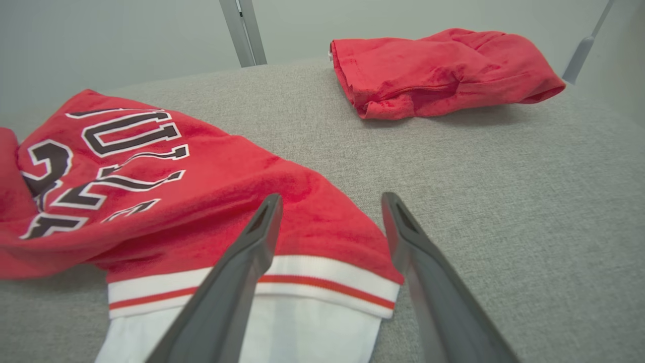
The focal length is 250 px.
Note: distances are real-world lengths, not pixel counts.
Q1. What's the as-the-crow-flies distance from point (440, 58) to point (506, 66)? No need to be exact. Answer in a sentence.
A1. As the crow flies, point (440, 58) to point (506, 66) is 0.05 metres.

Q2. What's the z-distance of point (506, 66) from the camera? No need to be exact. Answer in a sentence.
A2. By my estimate, point (506, 66) is 0.18 metres from the camera.

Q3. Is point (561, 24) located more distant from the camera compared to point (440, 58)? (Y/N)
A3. Y

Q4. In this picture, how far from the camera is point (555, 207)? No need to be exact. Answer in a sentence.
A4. By my estimate, point (555, 207) is 0.15 metres from the camera.

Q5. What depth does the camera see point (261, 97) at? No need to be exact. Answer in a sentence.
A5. Point (261, 97) sits 0.26 metres from the camera.

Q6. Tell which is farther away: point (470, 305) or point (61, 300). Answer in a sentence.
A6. For point (470, 305) versus point (61, 300), the deeper object is point (61, 300).

